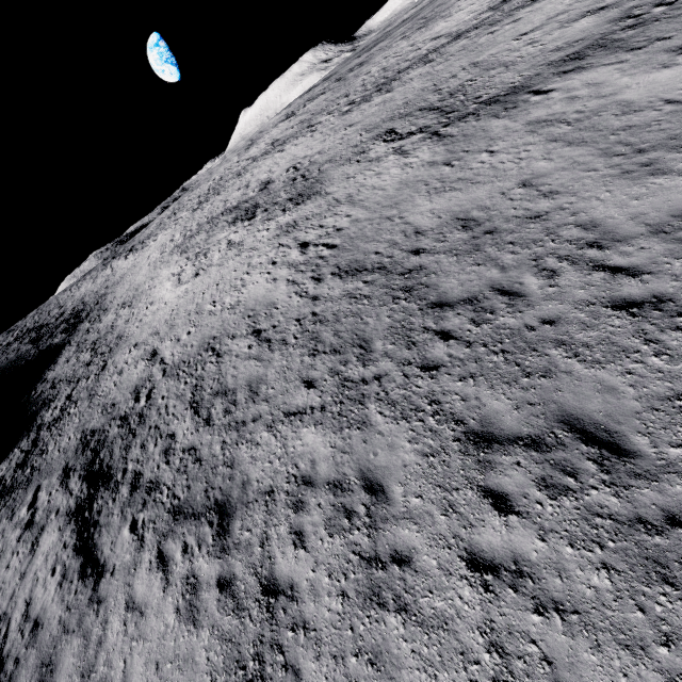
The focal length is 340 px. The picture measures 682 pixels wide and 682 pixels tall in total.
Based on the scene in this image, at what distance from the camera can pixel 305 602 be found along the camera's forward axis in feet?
20.8

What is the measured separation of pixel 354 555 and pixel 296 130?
4649 centimetres

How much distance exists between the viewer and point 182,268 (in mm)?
28797

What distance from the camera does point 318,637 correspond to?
232 inches

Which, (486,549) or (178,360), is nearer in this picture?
(486,549)

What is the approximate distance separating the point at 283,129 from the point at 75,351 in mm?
40020

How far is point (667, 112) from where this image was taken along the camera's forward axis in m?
10.1

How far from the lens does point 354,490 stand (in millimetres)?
7285

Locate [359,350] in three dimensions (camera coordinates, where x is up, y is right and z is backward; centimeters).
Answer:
(-27, 55, -1000)

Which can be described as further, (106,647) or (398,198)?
(398,198)

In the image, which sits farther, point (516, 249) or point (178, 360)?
point (178, 360)

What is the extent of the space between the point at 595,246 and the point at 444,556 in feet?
25.7

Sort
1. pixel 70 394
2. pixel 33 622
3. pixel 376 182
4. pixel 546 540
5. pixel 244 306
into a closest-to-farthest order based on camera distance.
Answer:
1. pixel 546 540
2. pixel 33 622
3. pixel 244 306
4. pixel 376 182
5. pixel 70 394

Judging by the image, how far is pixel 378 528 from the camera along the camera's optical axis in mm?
6551

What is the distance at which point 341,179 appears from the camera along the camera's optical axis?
20328 mm

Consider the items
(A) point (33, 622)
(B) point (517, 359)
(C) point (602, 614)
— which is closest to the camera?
(C) point (602, 614)

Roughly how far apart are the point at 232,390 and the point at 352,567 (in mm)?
7353

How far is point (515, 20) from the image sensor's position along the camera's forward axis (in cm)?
2245

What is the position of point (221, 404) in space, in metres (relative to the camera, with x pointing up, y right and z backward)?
(-2.20, -4.15, -11.81)

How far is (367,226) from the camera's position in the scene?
581 inches

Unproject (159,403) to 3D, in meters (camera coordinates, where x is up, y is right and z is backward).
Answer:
(-2.61, -7.60, -14.27)

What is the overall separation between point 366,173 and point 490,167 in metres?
7.94

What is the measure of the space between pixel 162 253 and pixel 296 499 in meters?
41.3
